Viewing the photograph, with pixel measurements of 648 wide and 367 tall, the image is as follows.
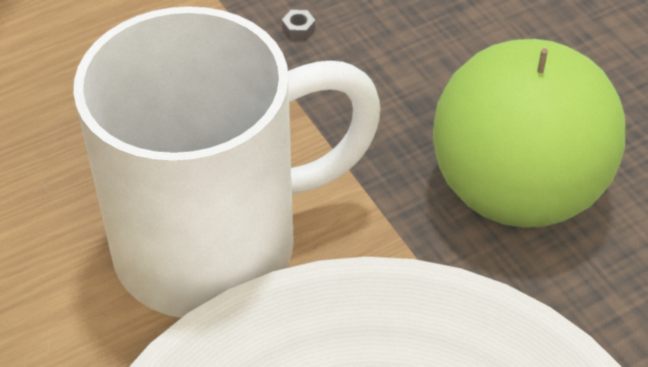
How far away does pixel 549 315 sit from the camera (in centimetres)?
41.7

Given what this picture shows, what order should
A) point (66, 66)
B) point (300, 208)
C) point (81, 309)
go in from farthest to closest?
1. point (66, 66)
2. point (300, 208)
3. point (81, 309)

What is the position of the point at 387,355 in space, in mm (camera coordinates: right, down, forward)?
(23, 61, 421)

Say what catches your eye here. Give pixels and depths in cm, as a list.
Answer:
- mug (218, 193): 38.6 cm

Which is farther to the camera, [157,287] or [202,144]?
[202,144]

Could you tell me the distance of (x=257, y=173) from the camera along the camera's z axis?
0.392m

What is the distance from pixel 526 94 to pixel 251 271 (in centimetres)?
11.7

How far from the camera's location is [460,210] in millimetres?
473

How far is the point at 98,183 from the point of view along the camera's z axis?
40.4 cm

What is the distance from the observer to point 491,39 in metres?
0.535

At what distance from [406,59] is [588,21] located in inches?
3.44

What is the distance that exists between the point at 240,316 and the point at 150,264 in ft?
0.120

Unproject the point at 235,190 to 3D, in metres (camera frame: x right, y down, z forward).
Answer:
(-0.029, 0.002, 0.390)

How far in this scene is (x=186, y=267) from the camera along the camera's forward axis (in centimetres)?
41.5

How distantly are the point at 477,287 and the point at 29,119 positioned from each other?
0.677 ft

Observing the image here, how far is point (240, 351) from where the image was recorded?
1.363 feet

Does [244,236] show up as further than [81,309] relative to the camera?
No

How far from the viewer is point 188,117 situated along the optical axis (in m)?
0.454
